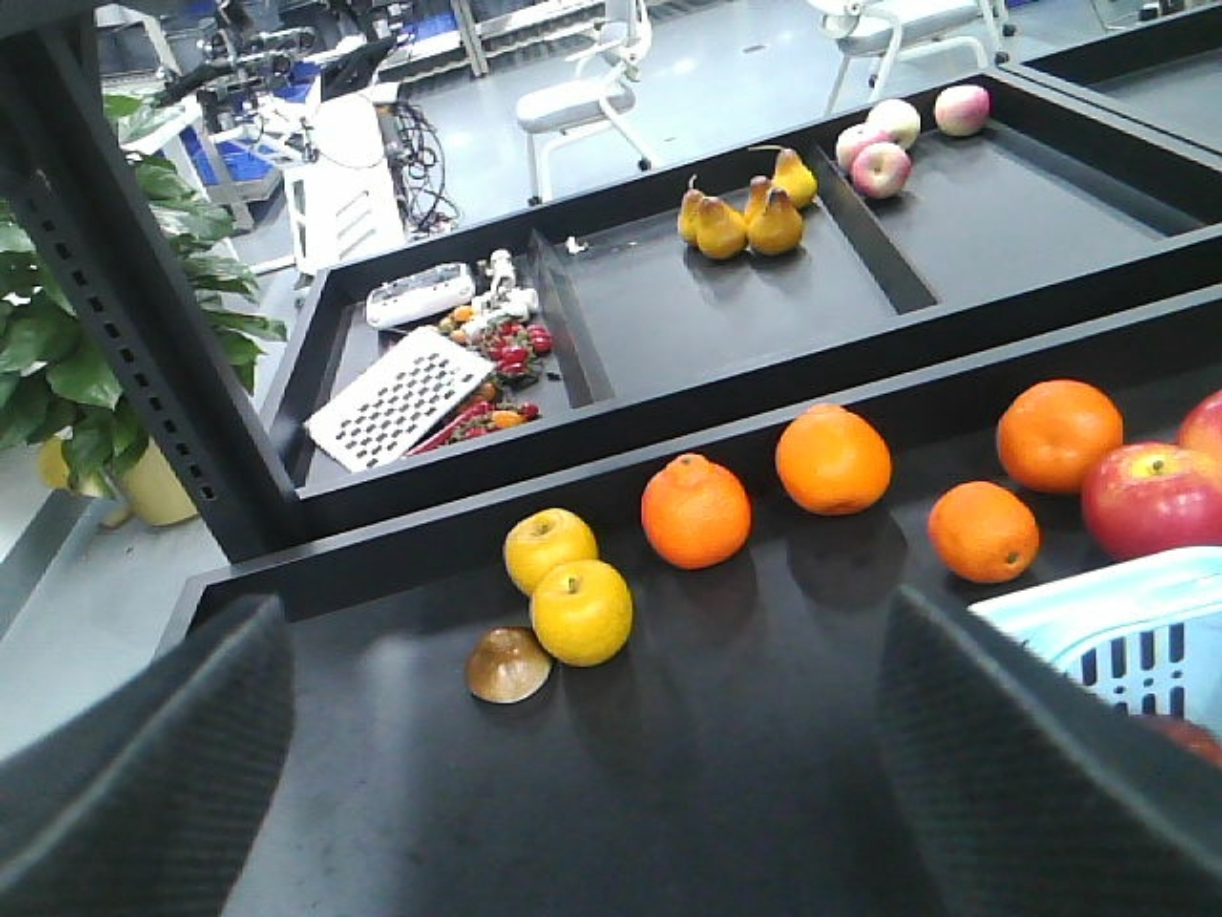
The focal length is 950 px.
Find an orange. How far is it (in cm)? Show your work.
Location: (1062, 425)
Endpoints: (1014, 480), (1097, 390)
Apparent size = √((1097 − 1014)² + (480 − 390)²) = 122 px
Physical size ≈ 9.3 cm
Distance = focal length × physical size / apparent size = 950 × 9.3 / 122 = 72.4 cm
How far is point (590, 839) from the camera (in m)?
0.622
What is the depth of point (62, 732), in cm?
8.4
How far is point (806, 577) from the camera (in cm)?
77.4
